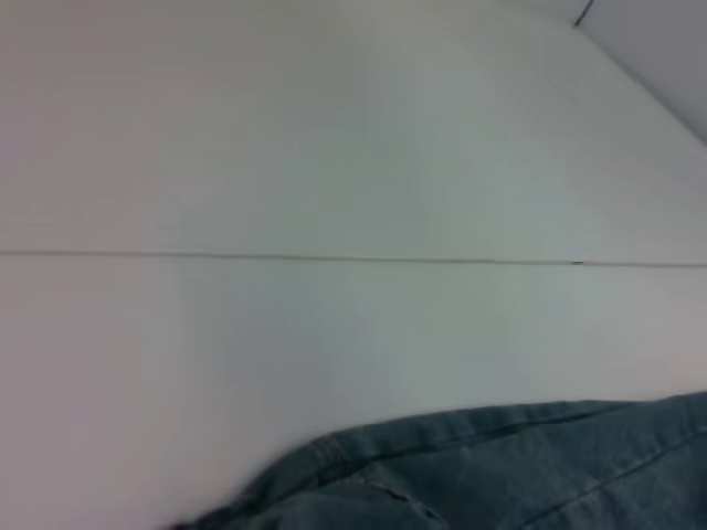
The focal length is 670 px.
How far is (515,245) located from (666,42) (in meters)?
0.670

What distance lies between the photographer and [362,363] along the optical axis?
15.43 inches

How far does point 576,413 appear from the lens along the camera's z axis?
0.436m

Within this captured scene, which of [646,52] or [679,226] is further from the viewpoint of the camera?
[646,52]

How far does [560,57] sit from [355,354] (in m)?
0.791

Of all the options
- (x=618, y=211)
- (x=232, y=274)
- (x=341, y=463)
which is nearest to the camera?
(x=341, y=463)

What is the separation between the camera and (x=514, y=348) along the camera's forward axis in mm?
462

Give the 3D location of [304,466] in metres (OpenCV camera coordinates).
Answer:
(-0.020, 0.096, 0.325)

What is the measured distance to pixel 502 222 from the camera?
0.583 m

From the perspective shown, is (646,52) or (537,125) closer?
(537,125)

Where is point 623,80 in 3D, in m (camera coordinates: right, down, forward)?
(0.437, -0.297, 1.071)

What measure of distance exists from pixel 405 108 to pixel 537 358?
12.28 inches

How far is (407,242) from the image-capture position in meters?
0.502

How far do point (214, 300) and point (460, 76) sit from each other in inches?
20.62

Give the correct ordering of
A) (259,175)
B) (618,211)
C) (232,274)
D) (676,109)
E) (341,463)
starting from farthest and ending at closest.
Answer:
1. (676,109)
2. (618,211)
3. (259,175)
4. (232,274)
5. (341,463)

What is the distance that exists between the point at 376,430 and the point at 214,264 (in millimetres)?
136

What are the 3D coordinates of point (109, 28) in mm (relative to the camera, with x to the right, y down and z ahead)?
(-192, -196, 553)

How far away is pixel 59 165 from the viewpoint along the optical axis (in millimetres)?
411

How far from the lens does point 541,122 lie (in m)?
0.798

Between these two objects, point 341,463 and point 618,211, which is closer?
point 341,463

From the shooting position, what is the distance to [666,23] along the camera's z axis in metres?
1.035

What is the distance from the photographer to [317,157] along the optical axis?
538 millimetres

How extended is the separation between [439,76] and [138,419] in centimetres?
57.7
